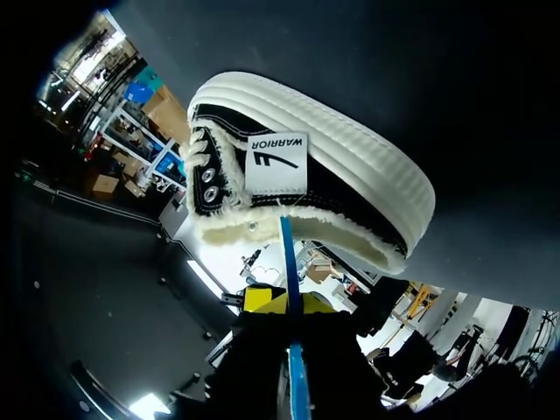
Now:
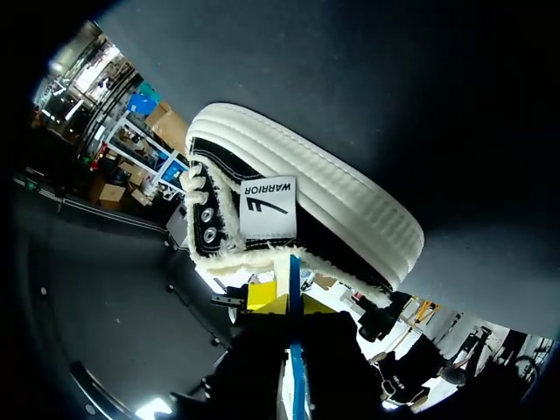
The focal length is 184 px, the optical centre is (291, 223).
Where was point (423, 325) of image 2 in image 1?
[415, 321]
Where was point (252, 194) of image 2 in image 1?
[260, 148]
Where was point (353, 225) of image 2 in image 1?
[367, 176]
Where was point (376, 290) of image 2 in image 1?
[393, 248]
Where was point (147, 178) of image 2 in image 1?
[141, 169]
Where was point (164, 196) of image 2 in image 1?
[158, 188]
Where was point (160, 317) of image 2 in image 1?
[152, 310]
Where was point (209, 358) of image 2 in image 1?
[201, 352]
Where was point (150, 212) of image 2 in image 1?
[143, 204]
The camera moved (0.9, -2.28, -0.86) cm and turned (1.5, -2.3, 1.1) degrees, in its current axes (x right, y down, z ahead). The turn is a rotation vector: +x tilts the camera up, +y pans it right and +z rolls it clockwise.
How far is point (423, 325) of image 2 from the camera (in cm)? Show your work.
Same point in image 1: (415, 321)
Lens distortion: too large to triangulate
Depth ≈ 215.5 cm
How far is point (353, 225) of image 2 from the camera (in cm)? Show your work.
Same point in image 1: (367, 176)
Lens distortion: too large to triangulate
Depth ≈ 9.3 cm
